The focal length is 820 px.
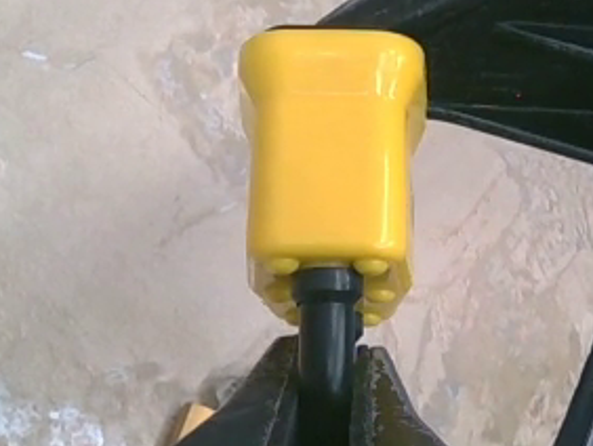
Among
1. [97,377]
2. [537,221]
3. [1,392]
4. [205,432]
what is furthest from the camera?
[537,221]

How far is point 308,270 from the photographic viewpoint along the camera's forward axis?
4.55 inches

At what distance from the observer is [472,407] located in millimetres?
418

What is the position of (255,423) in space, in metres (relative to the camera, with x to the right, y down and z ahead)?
(-0.005, 0.025, 0.104)

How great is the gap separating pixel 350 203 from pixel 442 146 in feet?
1.184

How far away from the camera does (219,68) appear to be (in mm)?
385

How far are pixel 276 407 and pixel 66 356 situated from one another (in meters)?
0.211

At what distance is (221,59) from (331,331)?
0.945 ft

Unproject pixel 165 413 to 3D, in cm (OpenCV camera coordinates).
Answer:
(-5.0, 7.3, 32.0)

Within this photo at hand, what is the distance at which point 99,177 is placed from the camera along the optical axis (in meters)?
0.333

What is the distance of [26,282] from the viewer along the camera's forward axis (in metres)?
0.304

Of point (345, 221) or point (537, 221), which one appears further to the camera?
point (537, 221)

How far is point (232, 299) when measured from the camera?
0.352 metres

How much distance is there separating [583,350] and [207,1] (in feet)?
0.984

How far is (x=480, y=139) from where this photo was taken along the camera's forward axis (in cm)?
48.6

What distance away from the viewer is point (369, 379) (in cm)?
11.7

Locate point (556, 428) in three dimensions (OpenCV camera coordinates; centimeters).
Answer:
(14.7, 11.7, 45.3)

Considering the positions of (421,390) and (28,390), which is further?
(28,390)

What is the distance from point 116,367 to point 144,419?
0.88 inches

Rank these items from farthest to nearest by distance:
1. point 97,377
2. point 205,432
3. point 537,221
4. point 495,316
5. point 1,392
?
point 537,221, point 495,316, point 97,377, point 1,392, point 205,432

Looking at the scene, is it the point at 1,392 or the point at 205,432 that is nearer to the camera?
the point at 205,432

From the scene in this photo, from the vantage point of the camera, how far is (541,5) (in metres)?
0.140

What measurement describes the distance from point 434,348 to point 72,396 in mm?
187
